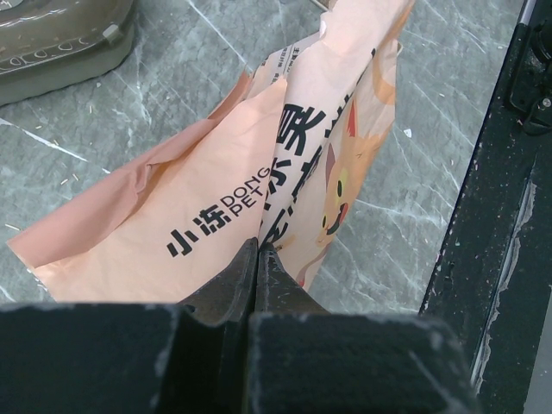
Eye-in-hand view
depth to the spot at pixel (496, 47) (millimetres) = 385
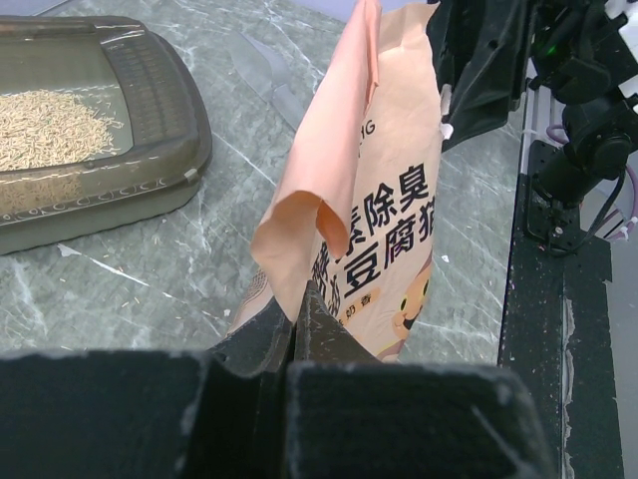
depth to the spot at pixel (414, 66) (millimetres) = 186
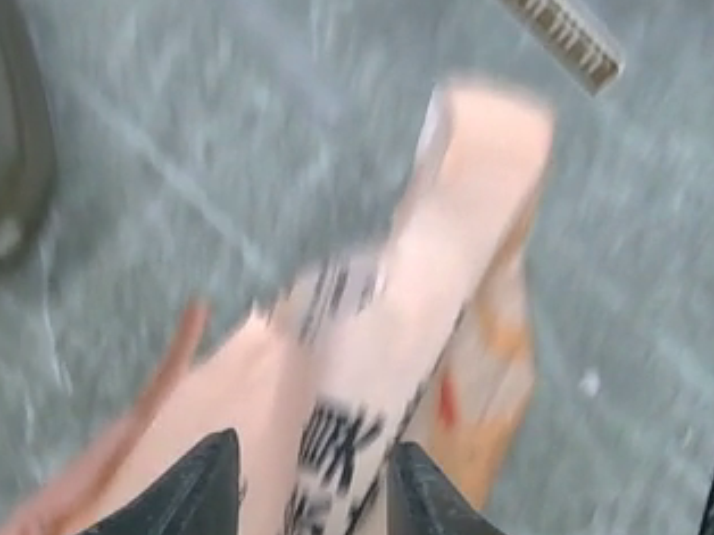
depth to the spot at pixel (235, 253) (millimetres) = 455
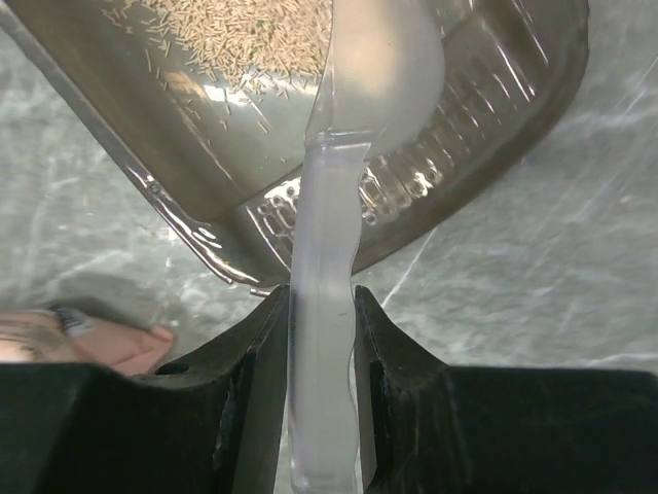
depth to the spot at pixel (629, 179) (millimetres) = 275
